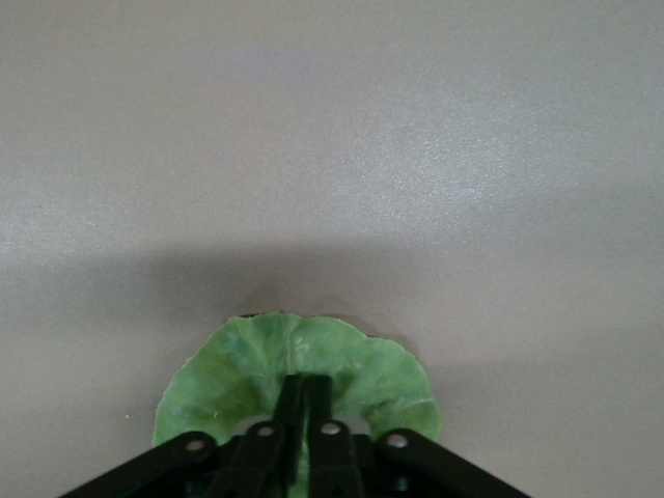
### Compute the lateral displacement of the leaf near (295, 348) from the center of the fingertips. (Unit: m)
Left 0.004 m

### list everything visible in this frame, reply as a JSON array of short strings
["green leaf-like object with a wavy edge", "black gripper fingers", "plain grey-beige surface"]

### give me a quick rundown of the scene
The camera looks onto a plain grey-beige surface with a soft sheen and some shadows. The black gripper is at the bottom, in front of a green, leaf-like object with a wavy edge. The rest of the surface looks empty.

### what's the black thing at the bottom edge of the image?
the gripper's fingers

